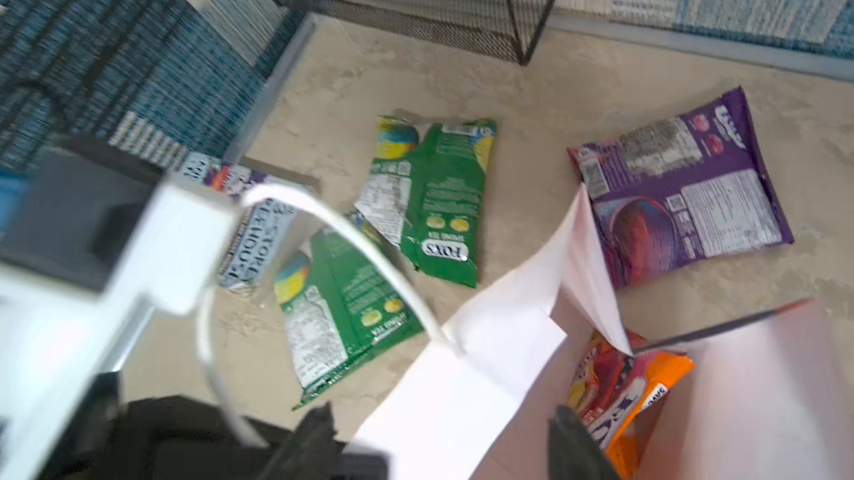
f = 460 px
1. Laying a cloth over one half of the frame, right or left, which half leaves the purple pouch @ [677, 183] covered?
right
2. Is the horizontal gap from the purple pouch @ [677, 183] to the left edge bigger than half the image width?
yes
